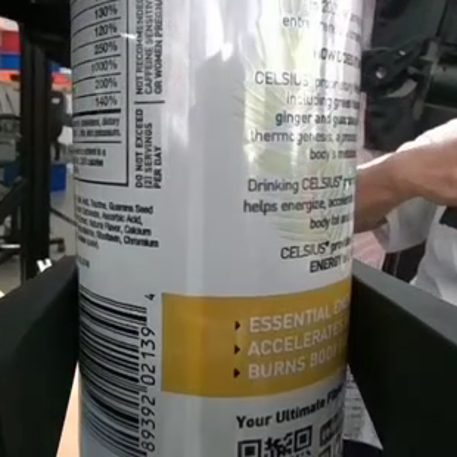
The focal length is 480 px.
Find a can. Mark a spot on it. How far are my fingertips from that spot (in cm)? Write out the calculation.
Where the fingertips would meet: pixel (210, 280), depth ≈ 11.0 cm
Can: pixel (217, 22), depth ≈ 7.5 cm
Ahead = object depth - fingertip depth = 7.5 - 11.0 = -3.5 cm
Right of the fingertips ≈ -0.2 cm
Down from the fingertips ≈ -4.6 cm
Total distance = √(ahead² + right² + down²) = √((-3.5)² + (-0.2)² + (-4.6)²) = 5.8 cm
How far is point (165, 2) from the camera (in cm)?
7.6
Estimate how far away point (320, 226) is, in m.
0.080
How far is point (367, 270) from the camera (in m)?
0.096
